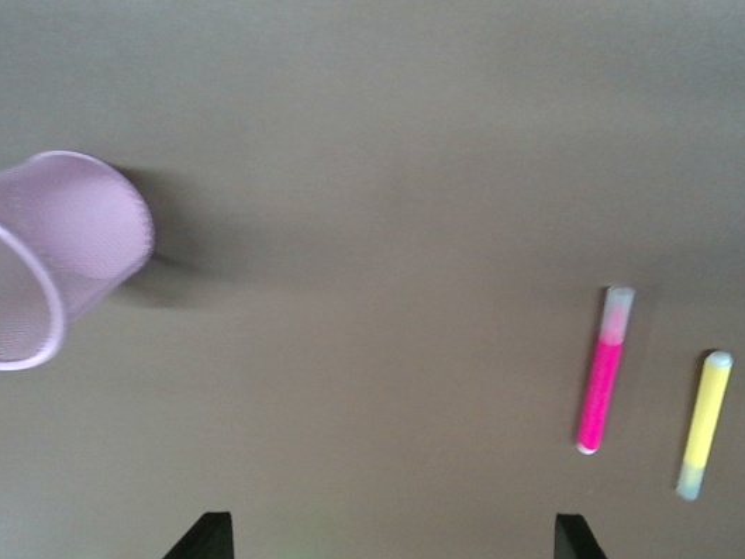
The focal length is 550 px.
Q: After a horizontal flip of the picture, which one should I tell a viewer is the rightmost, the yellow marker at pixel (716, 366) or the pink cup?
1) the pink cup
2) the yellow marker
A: 1)
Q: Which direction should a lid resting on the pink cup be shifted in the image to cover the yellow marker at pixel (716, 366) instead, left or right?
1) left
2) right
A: 2)
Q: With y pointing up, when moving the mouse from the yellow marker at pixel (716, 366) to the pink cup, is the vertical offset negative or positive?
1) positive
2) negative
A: 1)
